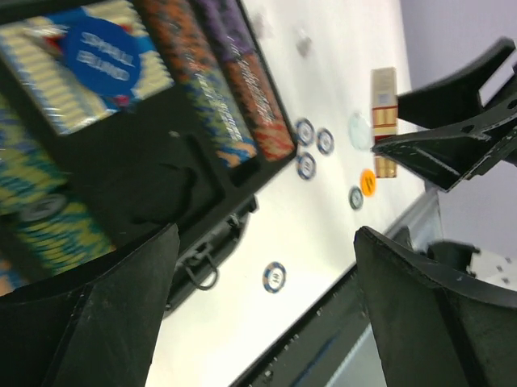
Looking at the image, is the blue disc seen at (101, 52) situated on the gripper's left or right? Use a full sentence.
For alignment with the blue disc seen at (101, 52), the direction of travel is left.
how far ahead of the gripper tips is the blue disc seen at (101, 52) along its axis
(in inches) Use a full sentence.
In the gripper's forward direction, the gap from the tips to the blue disc seen at (101, 52) measures 4.5in.
